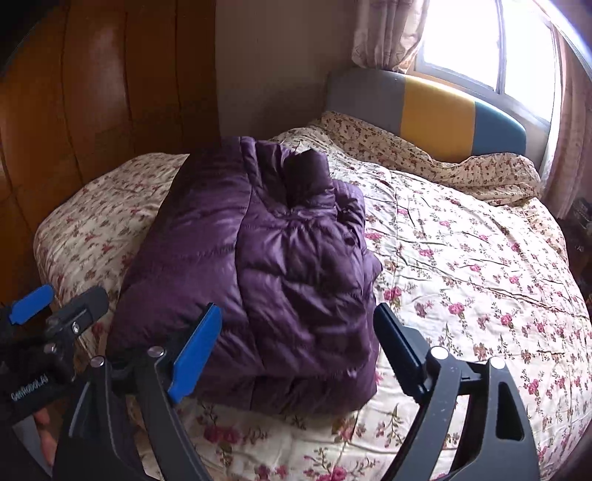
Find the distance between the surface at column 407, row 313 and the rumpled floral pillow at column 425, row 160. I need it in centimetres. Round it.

approximately 86 centimeters

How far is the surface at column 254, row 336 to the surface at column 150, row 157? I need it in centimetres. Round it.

approximately 84 centimeters

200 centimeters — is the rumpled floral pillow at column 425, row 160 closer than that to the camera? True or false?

true

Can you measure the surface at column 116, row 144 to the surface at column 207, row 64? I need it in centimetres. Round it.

approximately 91 centimeters

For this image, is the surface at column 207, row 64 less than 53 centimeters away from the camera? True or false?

false

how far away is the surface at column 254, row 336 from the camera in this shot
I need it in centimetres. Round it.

approximately 12 centimeters

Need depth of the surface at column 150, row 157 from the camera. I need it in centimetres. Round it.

approximately 67 centimeters

